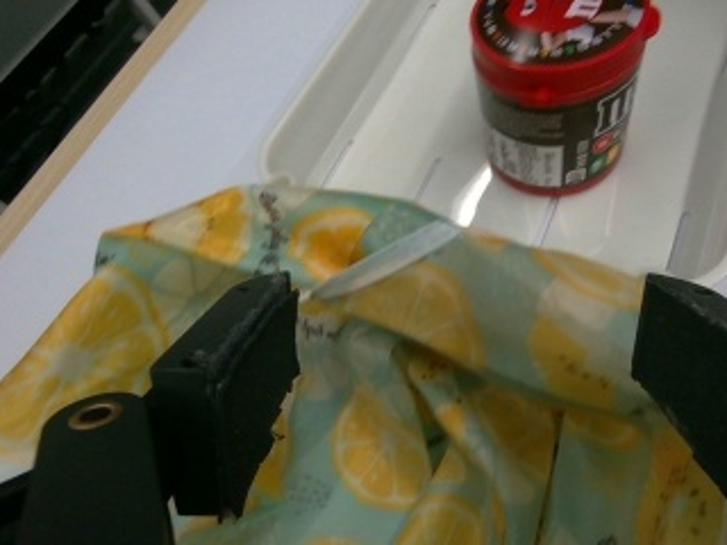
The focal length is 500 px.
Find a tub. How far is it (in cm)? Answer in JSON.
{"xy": [560, 91], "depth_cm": 17.3}
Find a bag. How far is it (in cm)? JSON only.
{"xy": [396, 375], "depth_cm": 17.1}
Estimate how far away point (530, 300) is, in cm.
12.4
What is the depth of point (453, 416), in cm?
15.9
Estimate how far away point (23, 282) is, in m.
0.305
